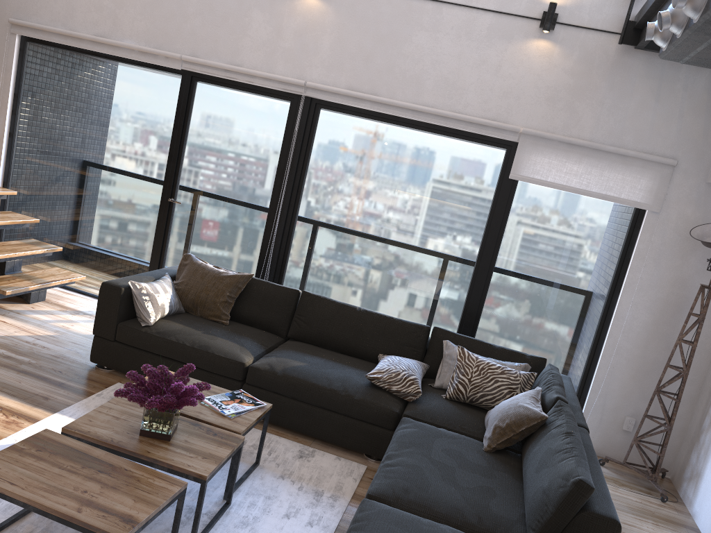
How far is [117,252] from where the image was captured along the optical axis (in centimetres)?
528

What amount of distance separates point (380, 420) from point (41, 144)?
3901 mm

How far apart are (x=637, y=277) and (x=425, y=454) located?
7.34 feet

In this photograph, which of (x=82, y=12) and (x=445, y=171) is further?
(x=82, y=12)

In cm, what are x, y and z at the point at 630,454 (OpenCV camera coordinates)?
(198, 129, 444)

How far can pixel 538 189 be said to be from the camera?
4.43m

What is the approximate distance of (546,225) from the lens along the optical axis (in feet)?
14.6

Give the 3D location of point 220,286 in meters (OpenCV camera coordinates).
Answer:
(-0.94, 0.07, 4.30)

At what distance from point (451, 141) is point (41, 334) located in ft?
10.6

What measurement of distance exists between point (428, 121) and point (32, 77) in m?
3.43

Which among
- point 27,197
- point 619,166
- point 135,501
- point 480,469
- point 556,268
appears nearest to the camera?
point 135,501

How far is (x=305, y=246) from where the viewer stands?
4900 millimetres

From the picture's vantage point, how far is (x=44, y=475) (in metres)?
2.18

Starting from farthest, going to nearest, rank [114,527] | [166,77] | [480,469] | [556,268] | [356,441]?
[166,77], [556,268], [356,441], [480,469], [114,527]

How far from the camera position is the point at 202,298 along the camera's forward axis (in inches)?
168

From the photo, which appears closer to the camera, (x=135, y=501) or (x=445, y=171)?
(x=135, y=501)

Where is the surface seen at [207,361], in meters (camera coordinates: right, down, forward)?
(-0.90, 0.52, 3.75)

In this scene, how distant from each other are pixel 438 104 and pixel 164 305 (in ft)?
7.77

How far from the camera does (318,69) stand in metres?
4.61

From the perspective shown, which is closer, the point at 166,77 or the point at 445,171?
the point at 445,171

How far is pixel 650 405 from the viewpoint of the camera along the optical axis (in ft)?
13.6

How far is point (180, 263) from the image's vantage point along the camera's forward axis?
4478mm

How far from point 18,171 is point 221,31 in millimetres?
2259
